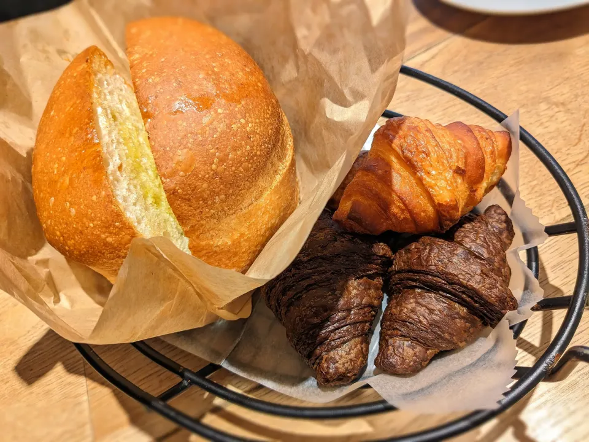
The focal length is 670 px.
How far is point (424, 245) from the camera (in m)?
0.29
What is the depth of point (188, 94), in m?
0.28
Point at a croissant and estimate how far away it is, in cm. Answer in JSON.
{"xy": [422, 177], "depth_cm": 28.2}
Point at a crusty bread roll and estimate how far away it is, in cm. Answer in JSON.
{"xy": [213, 137], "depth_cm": 28.0}
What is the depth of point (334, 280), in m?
0.28
